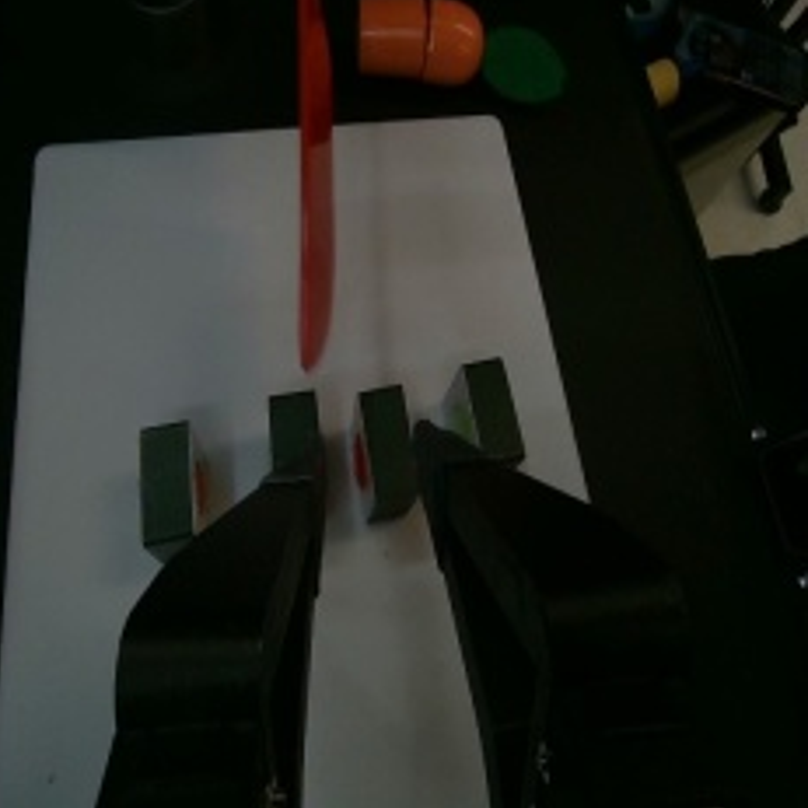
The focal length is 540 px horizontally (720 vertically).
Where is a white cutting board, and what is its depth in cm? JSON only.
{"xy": [124, 302], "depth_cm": 26.0}
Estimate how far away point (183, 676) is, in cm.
7.0
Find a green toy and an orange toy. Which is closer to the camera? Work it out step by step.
Green toy: at (533, 64), depth ~ 32.0 cm
Orange toy: at (421, 33), depth ~ 29.1 cm
Comparison: 29.1 < 32.0
Closer: orange toy
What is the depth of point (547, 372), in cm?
26.8
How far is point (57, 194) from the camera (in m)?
0.274
